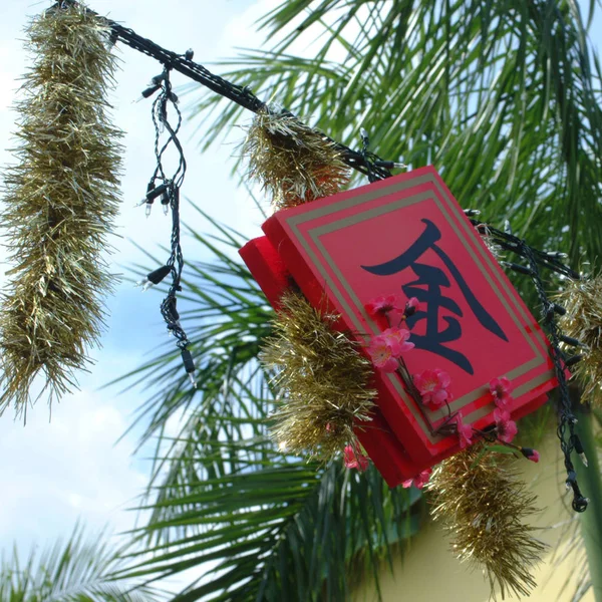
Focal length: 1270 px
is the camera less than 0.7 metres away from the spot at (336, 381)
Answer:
Nope.
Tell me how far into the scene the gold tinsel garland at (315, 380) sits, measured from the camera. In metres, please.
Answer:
1.57 metres.
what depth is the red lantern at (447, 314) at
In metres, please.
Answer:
1.68 metres.
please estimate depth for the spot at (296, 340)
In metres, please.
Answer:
1.59 metres.
